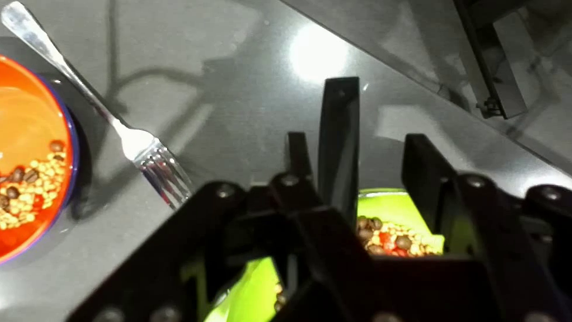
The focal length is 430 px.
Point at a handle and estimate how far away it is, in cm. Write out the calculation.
Position in the image: (19, 20)
Edges: (5, 6), (124, 126)
Size in pixels = sqrt((124 - 5)^2 + (126 - 6)^2) = 169 px
Real size: about 12.9 cm
Depth = focal length * real size / size in pixels = 430 * 12.9 / 169 = 32.8 cm
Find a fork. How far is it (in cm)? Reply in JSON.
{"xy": [149, 155], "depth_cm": 32.1}
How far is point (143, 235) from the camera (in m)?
0.319
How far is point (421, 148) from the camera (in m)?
0.153
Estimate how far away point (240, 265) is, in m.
0.117
